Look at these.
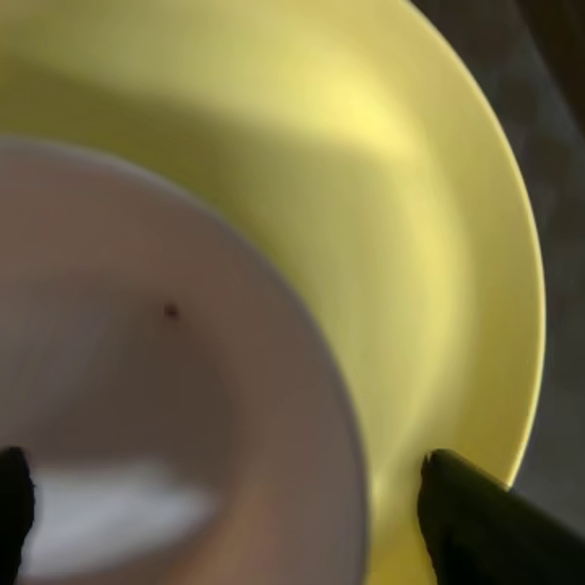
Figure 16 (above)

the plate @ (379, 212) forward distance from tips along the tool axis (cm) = 5.6
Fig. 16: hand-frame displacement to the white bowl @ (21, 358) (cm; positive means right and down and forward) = [-4.2, -1.0, 2.5]
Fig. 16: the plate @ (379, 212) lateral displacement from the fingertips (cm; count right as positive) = 4.0
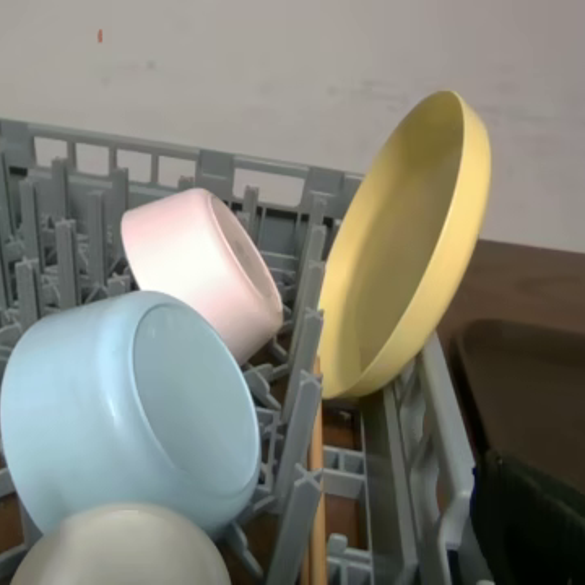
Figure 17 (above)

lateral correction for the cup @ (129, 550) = left
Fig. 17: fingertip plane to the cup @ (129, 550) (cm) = 2.6
